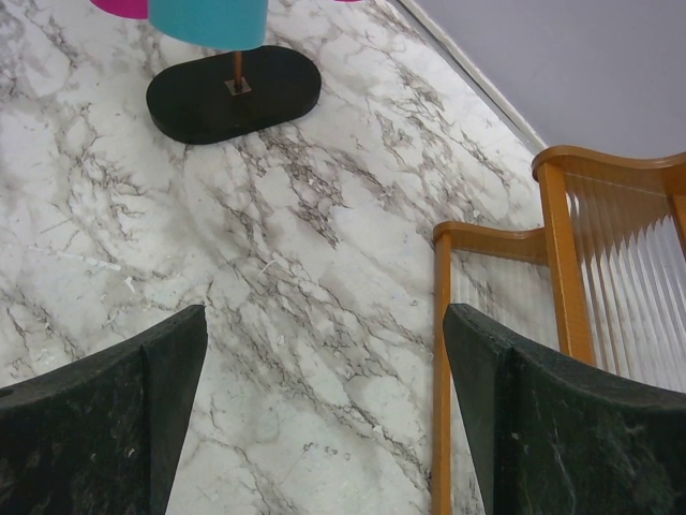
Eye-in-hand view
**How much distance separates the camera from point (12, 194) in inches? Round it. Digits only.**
17

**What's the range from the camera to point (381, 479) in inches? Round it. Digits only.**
15

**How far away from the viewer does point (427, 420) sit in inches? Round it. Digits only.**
16

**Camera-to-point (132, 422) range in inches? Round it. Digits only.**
4

